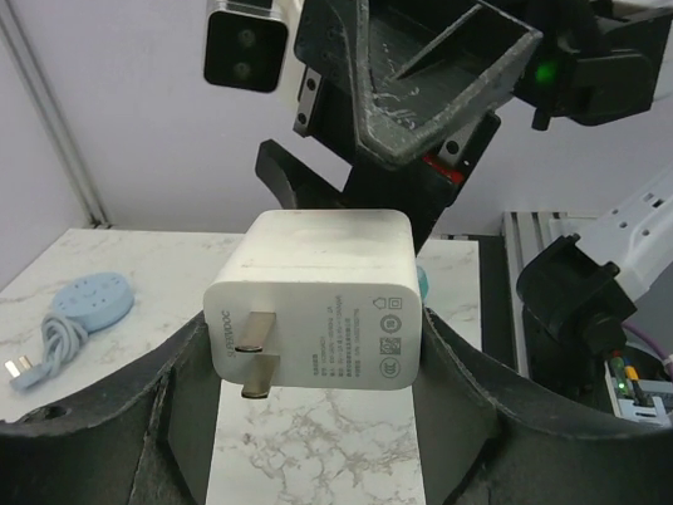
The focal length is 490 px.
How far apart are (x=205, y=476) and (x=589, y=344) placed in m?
0.38

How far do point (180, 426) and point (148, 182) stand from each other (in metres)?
0.83

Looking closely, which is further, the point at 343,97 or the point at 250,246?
the point at 343,97

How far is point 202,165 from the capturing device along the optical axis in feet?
2.70

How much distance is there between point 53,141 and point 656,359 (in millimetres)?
917

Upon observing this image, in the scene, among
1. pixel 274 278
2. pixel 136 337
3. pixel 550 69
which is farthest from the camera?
pixel 136 337

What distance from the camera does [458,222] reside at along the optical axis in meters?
0.79

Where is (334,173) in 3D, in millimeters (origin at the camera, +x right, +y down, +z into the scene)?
(-3, -124, 782)

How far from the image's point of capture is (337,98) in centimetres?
25.4

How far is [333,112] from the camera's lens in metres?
0.26

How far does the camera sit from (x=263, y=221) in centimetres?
15.4

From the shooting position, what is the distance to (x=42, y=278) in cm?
74.9

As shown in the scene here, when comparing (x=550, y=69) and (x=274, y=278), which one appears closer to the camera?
(x=274, y=278)

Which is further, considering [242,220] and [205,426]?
[242,220]

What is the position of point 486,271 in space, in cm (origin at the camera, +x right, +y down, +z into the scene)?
(20.1, 2.6, 66.4)

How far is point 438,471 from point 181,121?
769mm

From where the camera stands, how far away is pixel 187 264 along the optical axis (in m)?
0.74

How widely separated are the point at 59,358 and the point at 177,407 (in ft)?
1.88

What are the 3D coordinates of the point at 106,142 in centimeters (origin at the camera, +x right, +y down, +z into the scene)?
(-39.3, -18.7, 82.6)

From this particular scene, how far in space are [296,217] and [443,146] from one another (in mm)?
91

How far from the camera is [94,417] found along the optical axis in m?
0.07

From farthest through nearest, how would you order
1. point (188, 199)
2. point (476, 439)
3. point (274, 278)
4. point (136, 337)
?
point (188, 199) > point (136, 337) > point (274, 278) > point (476, 439)

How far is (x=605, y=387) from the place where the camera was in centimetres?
48.4
